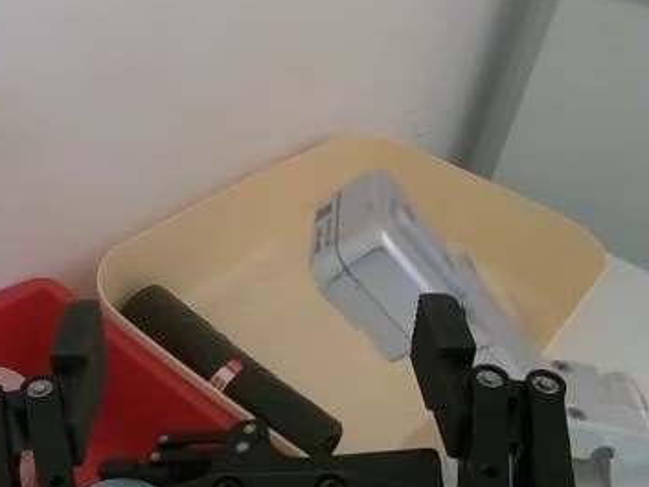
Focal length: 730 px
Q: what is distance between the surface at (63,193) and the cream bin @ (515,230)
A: 413 mm
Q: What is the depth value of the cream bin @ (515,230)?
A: 682 mm
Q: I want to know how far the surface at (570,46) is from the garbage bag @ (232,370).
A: 631 mm
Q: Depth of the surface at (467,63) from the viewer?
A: 1020 mm
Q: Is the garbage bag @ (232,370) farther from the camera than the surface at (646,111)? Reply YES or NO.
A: NO
